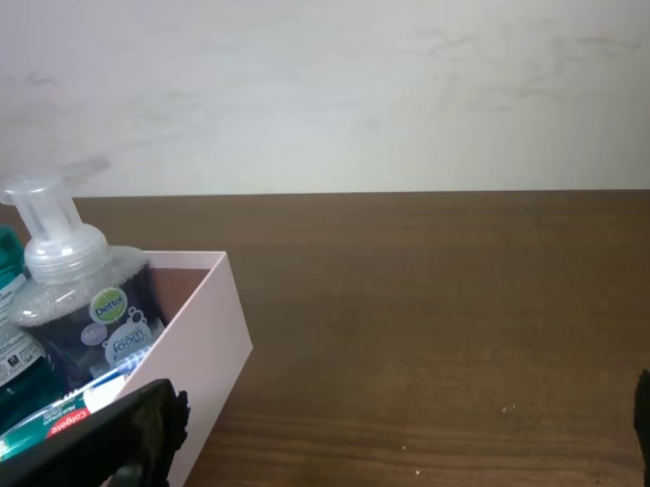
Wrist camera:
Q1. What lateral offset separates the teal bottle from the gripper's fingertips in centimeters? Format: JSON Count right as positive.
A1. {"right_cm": -25}

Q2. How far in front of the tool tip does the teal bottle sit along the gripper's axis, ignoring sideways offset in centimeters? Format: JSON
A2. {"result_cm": 15}

